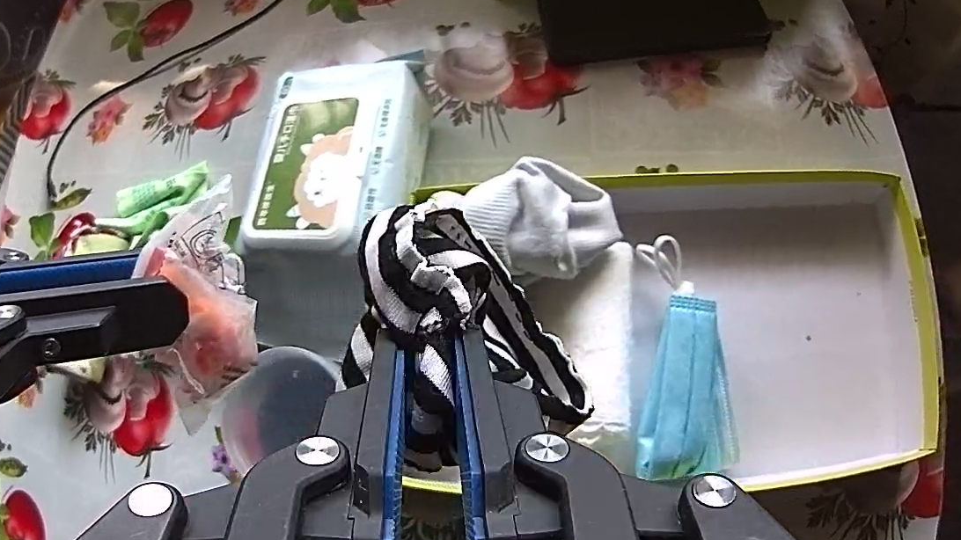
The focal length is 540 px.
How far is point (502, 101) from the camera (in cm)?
34.5
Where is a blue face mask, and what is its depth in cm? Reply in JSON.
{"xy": [685, 434], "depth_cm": 19.9}
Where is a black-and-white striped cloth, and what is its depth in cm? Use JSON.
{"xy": [430, 274], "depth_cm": 12.0}
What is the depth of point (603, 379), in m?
0.22
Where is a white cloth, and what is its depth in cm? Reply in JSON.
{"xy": [547, 222], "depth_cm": 23.8}
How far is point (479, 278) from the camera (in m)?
0.13
